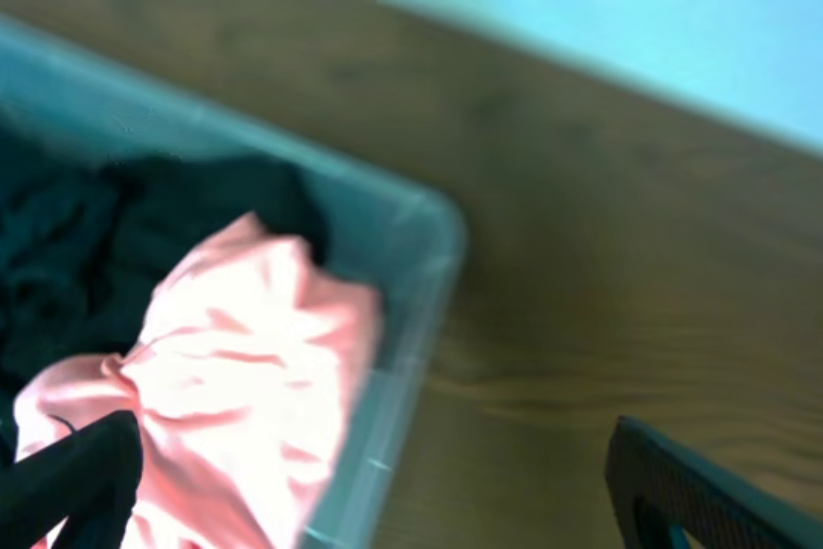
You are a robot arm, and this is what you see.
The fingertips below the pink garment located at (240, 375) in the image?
Yes.
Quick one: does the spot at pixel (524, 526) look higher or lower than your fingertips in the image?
The spot at pixel (524, 526) is lower in the image.
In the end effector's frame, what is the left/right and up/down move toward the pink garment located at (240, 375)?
Aligning the claw with the pink garment located at (240, 375) in gripper coordinates takes 2.6 inches to the left and 3.1 inches down.
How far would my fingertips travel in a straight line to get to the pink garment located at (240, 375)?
Around 6.6 inches to the pink garment located at (240, 375).
